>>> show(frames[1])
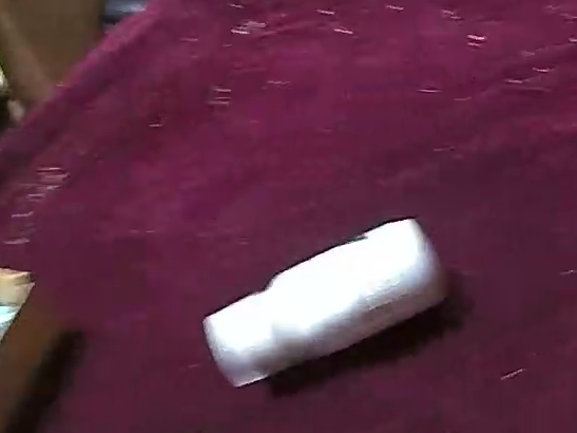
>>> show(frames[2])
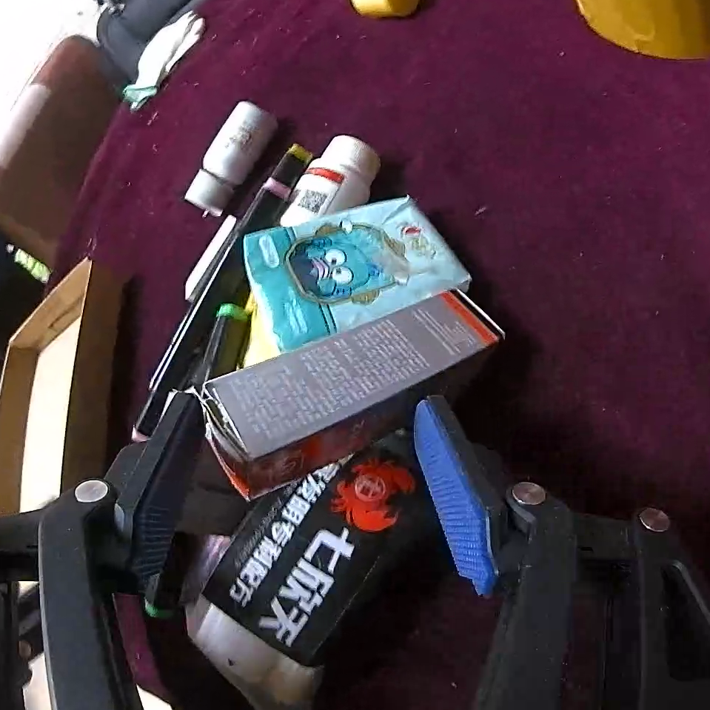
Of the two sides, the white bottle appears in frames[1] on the right.
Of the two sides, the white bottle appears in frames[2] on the left.
